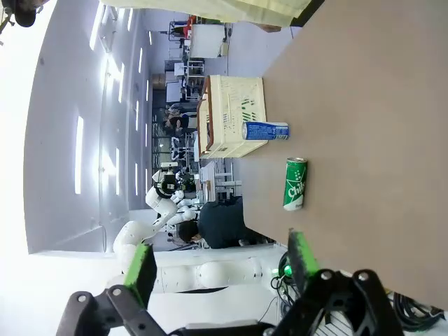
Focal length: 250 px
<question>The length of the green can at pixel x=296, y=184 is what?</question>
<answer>Approximately 13.6 centimeters</answer>
